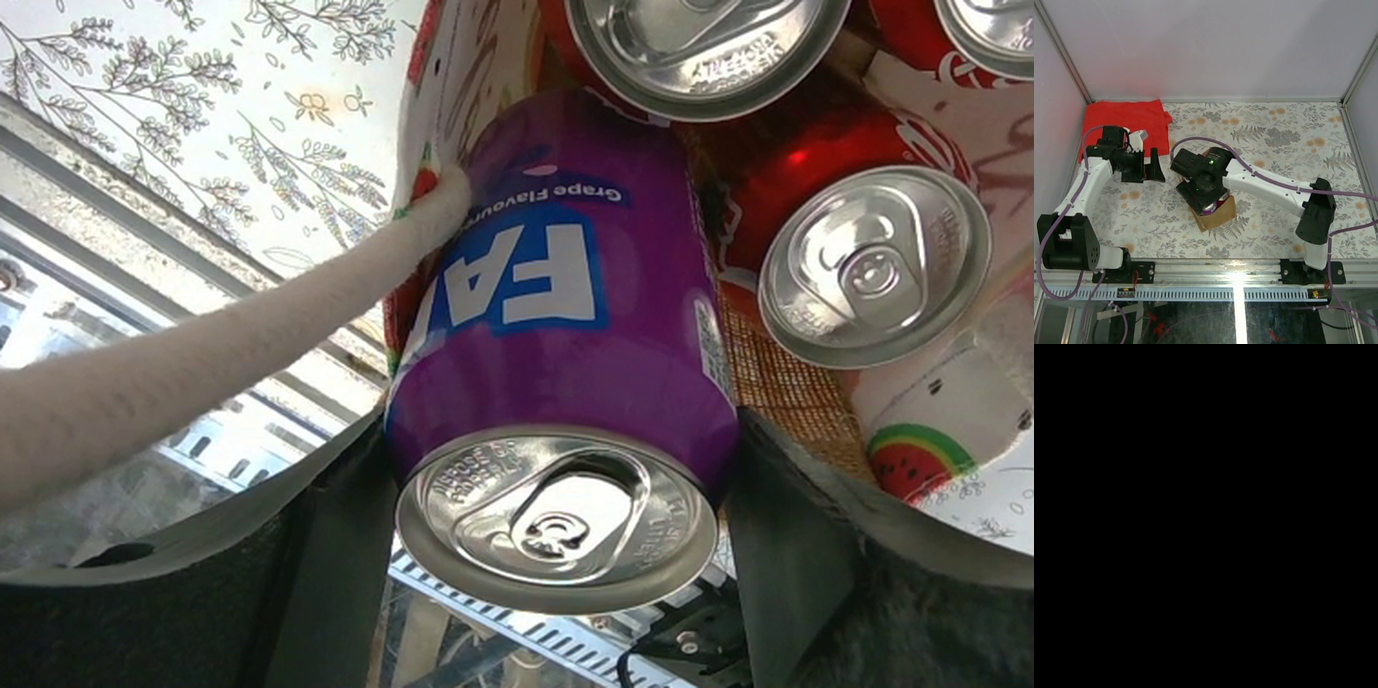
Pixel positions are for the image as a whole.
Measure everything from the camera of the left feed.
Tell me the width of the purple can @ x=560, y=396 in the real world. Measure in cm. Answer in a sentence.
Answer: The real width of the purple can @ x=560, y=396 is roughly 5.7cm.
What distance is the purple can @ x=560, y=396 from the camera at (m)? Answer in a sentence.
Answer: The purple can @ x=560, y=396 has a depth from the camera of 0.105m.
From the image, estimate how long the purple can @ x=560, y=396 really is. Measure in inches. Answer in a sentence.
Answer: Measured along its longest side, the purple can @ x=560, y=396 is about 4.2in.
